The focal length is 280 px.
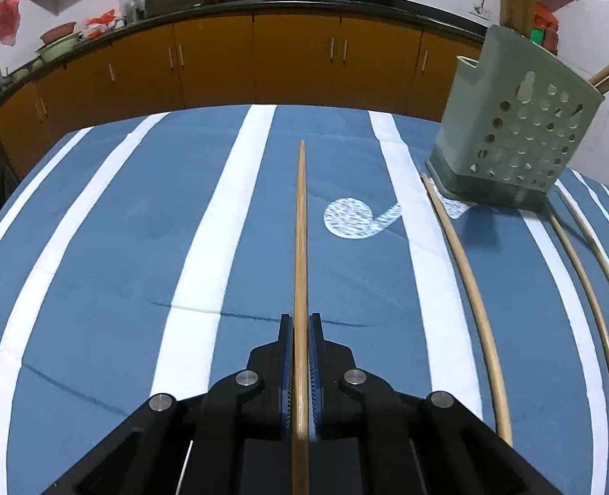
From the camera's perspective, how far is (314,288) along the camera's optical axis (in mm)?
146

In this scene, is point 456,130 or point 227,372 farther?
point 456,130

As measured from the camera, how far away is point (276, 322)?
0.133 m

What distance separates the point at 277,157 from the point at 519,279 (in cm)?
20.9

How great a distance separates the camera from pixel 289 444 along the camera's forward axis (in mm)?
95

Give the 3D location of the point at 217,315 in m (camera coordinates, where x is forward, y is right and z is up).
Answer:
(0.133, -0.043, -0.034)

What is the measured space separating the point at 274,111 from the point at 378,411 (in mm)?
293

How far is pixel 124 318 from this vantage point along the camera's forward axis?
12.6 centimetres

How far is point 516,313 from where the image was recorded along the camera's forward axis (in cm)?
13.8

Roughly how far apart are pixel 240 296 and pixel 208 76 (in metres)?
1.369

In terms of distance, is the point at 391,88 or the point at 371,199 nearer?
the point at 371,199

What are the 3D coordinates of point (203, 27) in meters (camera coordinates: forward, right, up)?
(0.918, -0.452, 1.001)

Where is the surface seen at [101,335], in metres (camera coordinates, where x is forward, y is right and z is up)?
(0.118, -0.111, -0.048)

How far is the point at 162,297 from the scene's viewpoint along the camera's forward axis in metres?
0.137

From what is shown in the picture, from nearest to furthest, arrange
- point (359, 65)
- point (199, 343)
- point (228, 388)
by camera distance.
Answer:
1. point (228, 388)
2. point (199, 343)
3. point (359, 65)

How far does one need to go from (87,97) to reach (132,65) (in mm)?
399

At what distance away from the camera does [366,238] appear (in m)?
0.171

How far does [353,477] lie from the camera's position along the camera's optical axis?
0.087m

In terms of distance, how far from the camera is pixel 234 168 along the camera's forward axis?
8.28 inches

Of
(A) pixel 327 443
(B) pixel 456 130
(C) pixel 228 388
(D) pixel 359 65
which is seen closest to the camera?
(C) pixel 228 388

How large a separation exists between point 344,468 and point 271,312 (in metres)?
0.083

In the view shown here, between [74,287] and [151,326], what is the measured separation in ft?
0.230

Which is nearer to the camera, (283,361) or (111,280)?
(283,361)
